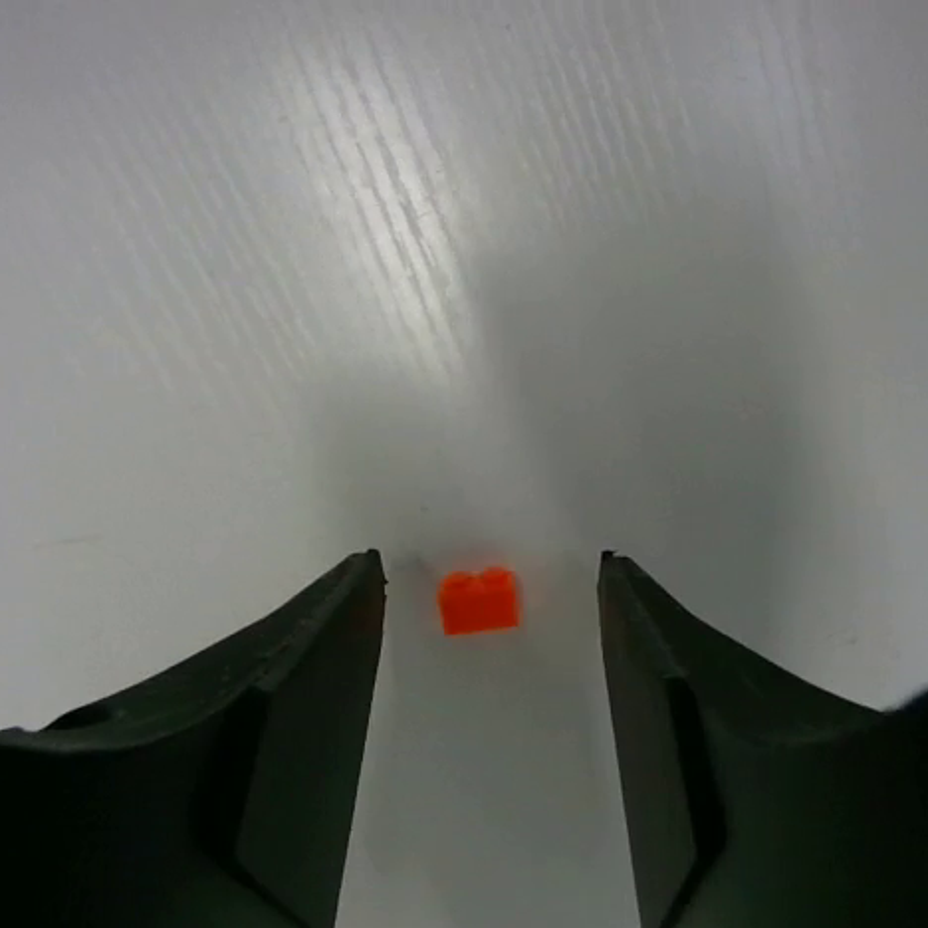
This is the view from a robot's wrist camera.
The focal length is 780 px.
### How far are the fingers' ends from the orange lego?
2 cm.

